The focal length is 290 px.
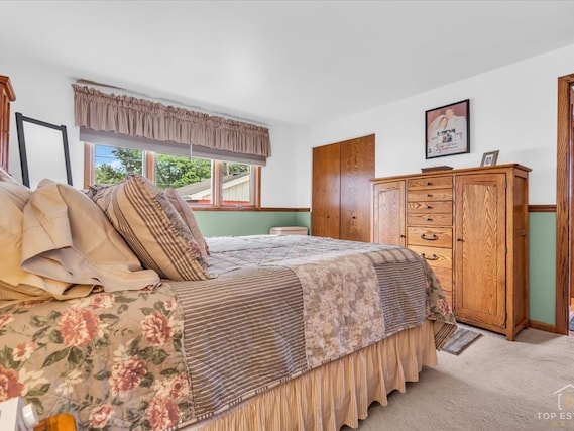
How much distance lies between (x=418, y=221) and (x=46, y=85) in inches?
156

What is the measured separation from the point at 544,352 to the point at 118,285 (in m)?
2.80

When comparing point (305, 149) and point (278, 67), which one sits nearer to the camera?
point (278, 67)

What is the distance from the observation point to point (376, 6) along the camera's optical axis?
6.56ft

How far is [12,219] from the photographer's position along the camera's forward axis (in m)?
0.79

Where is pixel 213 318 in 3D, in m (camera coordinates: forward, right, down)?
(0.95, -0.24, 0.33)

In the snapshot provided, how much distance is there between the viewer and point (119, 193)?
1.04 meters

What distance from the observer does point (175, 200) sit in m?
1.55

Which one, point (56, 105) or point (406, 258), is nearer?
point (406, 258)

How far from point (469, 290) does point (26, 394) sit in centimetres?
292

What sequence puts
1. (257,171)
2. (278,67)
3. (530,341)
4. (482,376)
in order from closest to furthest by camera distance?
(482,376) → (530,341) → (278,67) → (257,171)

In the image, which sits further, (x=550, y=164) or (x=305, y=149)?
(x=305, y=149)

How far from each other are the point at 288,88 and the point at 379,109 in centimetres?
138

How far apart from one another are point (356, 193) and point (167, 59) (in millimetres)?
2842

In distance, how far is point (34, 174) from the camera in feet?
9.28

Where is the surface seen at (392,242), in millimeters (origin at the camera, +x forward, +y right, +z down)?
(3161, 1144, 294)

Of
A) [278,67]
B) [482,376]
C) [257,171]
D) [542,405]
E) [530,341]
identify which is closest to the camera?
[542,405]

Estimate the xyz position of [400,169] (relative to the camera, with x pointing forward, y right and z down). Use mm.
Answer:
(3701, 1442, -586)

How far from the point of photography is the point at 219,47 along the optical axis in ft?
8.30

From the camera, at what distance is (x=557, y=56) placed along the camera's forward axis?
100 inches

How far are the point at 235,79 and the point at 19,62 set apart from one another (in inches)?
78.1

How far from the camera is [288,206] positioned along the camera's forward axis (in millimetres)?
5020

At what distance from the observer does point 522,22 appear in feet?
7.11
